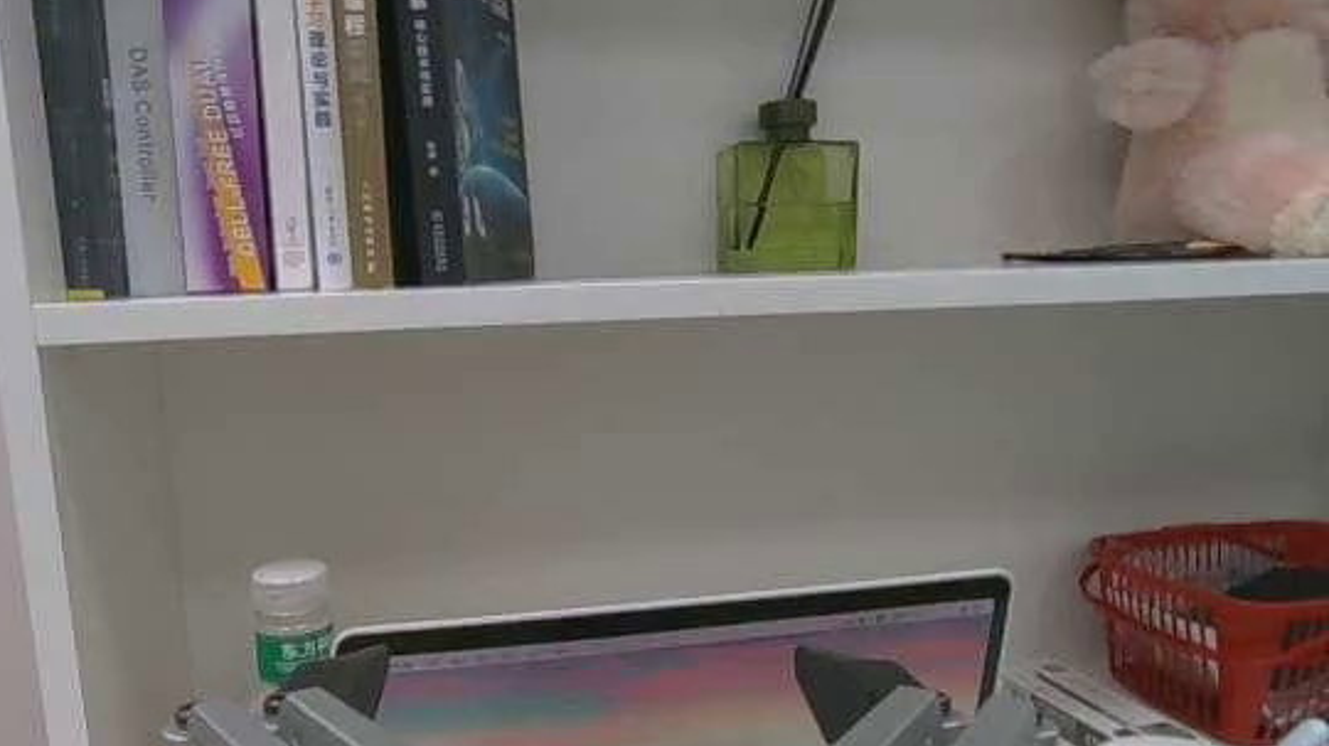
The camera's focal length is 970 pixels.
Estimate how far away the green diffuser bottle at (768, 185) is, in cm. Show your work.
Physical size ≈ 9.7 cm
Opposite edges: (719, 185), (857, 185)
Size in the image = 857 - 719 = 138 px
Distance = focal length · physical size / size in the image = 970 · 9.7 / 138 = 68.2 cm
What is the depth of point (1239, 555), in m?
0.835
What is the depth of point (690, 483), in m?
0.743
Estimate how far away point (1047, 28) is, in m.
0.727
